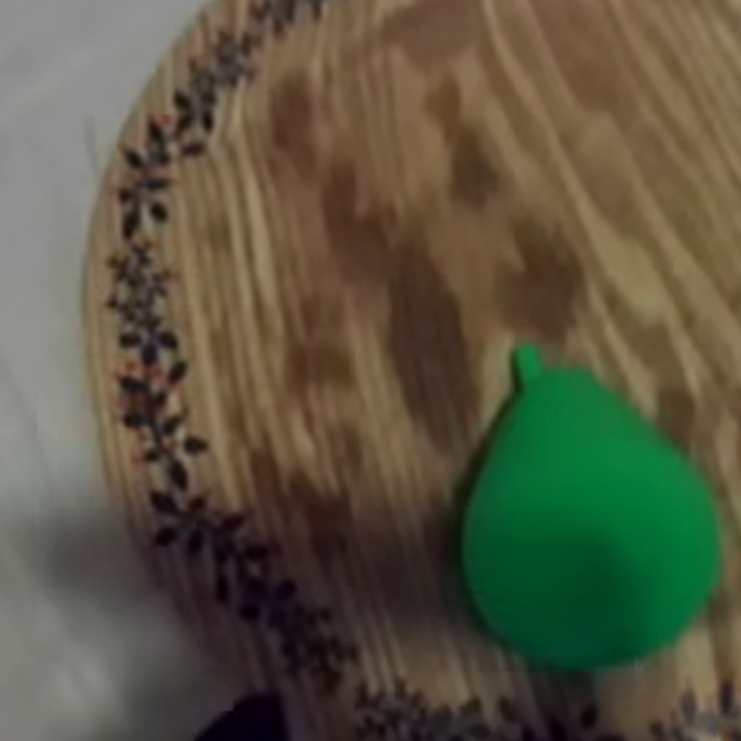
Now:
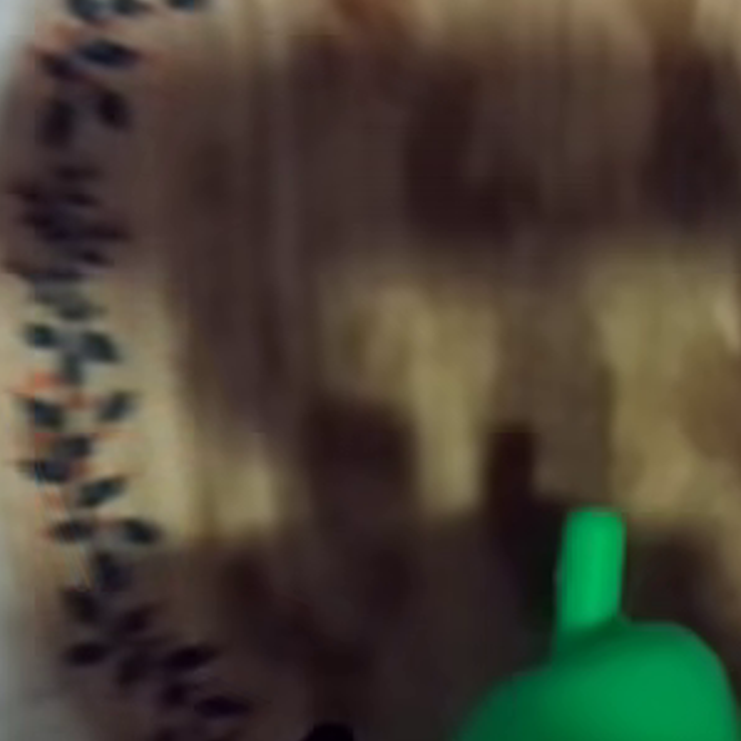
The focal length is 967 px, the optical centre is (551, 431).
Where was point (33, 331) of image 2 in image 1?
[127, 338]
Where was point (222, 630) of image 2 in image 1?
[253, 497]
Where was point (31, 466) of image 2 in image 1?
[129, 419]
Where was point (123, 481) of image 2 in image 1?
[184, 415]
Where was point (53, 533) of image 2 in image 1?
[145, 458]
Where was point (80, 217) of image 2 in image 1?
[148, 271]
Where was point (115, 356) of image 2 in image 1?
[175, 343]
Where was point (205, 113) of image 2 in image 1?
[215, 206]
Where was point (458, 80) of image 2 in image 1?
[346, 164]
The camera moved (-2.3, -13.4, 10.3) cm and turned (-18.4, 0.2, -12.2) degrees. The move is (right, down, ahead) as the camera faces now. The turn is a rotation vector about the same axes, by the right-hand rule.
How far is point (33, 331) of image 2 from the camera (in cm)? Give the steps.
In image 1: (127, 338)
Lens distortion: too large to triangulate
Depth ≈ 17.0 cm
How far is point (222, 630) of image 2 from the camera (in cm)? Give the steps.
In image 1: (253, 497)
Lens distortion: too large to triangulate
Depth ≈ 18.7 cm
